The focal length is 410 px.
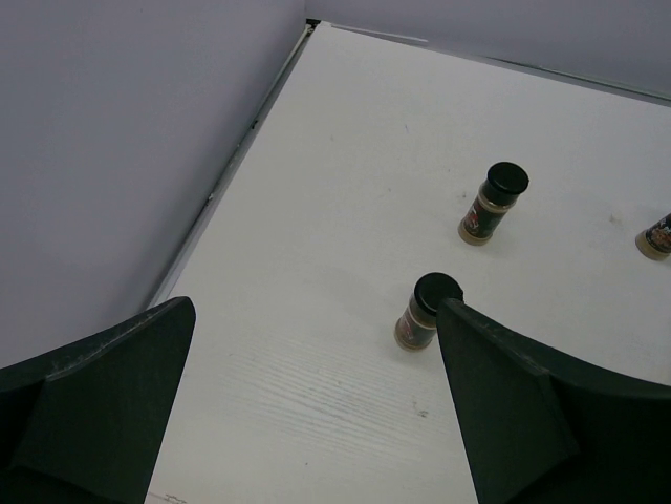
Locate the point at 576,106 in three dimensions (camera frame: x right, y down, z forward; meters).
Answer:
(0.374, -0.231, 0.618)

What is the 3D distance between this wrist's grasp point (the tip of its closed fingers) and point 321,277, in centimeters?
31.0

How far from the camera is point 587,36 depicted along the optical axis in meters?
0.619

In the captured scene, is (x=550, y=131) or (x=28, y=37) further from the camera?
(x=550, y=131)

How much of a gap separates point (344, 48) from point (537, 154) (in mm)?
345

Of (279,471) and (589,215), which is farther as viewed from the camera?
(589,215)

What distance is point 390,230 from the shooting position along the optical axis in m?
0.493

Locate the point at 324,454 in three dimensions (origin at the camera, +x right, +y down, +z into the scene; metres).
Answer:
(-0.006, 0.178, 0.371)

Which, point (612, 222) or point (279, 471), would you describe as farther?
point (612, 222)

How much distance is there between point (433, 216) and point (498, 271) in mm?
100

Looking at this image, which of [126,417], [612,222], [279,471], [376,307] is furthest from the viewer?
[612,222]

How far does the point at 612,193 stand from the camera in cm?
53.5

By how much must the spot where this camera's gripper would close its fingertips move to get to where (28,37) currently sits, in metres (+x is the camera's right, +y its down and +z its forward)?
(-0.183, -0.155, 0.104)

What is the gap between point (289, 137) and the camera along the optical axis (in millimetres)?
563

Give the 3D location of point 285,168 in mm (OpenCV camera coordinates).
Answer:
(-59, -117, 536)

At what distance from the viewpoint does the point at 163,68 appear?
1.270 feet

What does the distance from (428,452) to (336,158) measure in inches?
14.40

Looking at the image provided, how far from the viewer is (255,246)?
476 millimetres

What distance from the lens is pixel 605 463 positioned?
0.061m

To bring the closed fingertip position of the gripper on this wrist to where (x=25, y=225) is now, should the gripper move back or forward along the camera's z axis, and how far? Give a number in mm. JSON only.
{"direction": "forward", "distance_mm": 141}

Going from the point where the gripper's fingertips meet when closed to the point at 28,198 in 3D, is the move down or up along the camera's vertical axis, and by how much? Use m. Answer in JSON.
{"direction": "up", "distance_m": 0.059}

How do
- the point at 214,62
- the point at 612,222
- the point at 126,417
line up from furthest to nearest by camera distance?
the point at 612,222 → the point at 214,62 → the point at 126,417

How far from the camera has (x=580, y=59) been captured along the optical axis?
65.1 centimetres

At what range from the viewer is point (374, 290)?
45.4cm

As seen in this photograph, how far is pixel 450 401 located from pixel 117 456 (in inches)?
14.03

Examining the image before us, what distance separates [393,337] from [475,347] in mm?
321

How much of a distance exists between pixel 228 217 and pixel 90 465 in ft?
1.398
